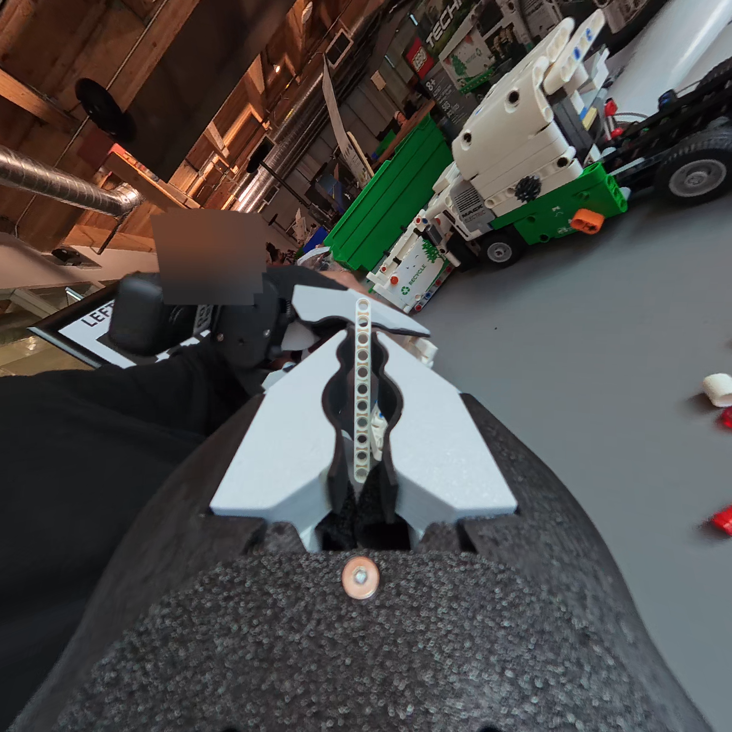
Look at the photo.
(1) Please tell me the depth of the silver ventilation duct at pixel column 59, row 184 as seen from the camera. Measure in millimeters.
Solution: 2498
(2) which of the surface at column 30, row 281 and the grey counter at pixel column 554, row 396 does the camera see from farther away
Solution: surface at column 30, row 281
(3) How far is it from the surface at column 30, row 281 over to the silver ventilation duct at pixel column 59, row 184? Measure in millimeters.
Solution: 894
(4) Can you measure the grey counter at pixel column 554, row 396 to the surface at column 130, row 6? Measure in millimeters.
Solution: 4752
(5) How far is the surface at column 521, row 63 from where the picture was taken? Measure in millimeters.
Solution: 172
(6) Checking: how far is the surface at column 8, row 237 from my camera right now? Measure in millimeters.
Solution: 3013
